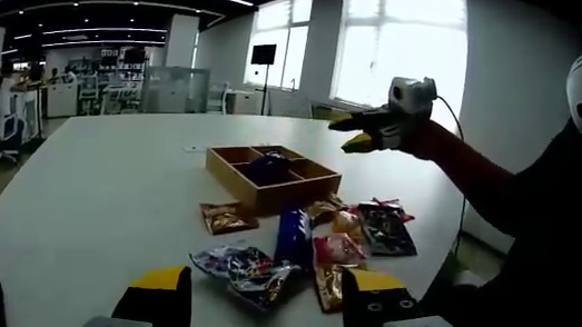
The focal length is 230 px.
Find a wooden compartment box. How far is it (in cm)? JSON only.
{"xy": [311, 180], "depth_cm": 40.1}
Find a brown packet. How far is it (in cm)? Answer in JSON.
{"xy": [229, 218], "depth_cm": 31.7}
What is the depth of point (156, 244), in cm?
25.0
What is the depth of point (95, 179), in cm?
35.7
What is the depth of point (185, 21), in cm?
464.5
